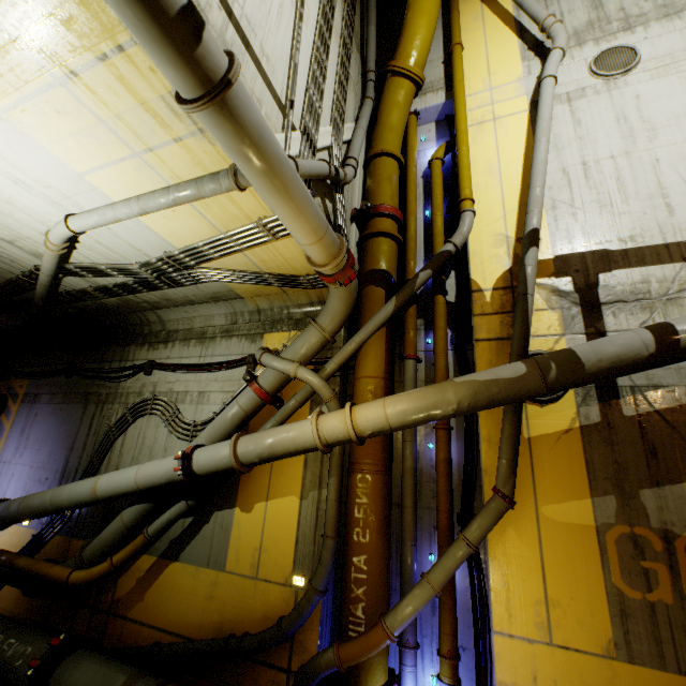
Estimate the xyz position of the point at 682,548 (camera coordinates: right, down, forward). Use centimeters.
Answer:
(404, 244, 408)

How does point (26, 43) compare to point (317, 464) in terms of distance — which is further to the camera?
point (317, 464)

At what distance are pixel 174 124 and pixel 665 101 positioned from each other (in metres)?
8.12

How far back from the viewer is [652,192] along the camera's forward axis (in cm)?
561

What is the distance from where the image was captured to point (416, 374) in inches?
241

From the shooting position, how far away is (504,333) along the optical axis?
18.6 feet

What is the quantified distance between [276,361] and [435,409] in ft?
9.43

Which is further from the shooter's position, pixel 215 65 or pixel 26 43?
pixel 26 43

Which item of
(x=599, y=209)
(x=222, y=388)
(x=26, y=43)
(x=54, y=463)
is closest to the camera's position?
(x=26, y=43)

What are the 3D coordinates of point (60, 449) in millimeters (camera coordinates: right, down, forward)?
(-7089, 2677, 8609)

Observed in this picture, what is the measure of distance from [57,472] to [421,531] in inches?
343

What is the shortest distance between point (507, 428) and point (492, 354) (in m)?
1.32

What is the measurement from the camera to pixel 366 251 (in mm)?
7043

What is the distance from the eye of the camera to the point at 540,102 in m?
6.36

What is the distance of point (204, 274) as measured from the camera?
648 cm

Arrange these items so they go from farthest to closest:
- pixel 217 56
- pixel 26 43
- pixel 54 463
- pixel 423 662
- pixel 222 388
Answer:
pixel 54 463, pixel 222 388, pixel 423 662, pixel 26 43, pixel 217 56

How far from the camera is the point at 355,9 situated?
818 centimetres

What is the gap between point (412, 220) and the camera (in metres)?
7.21

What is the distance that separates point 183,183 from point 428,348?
4.75 meters

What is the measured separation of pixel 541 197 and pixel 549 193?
0.73 m

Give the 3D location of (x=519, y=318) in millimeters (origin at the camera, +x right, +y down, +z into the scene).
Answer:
(2689, -368, 5230)

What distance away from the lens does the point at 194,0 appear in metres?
3.35
